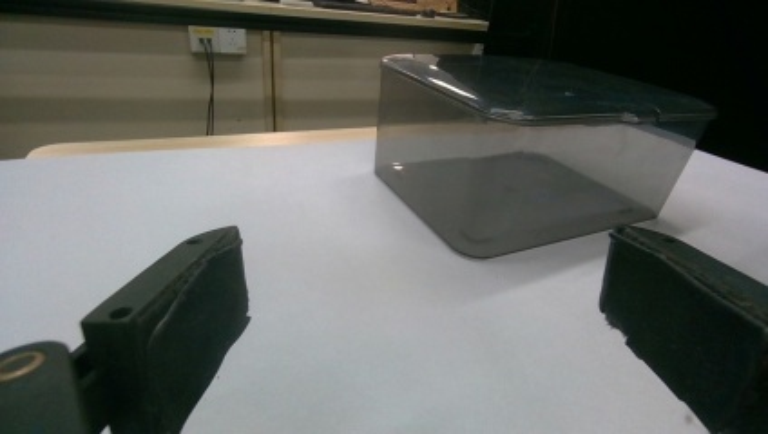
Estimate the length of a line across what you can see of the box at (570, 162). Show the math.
Actual span ≈ 25.2 cm
Edges: (378, 149), (681, 170)
Span in the image = √((681 - 378)² + (170 - 149)²) = 304 px
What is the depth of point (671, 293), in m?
0.073
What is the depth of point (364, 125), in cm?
171.7
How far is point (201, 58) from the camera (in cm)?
127.0
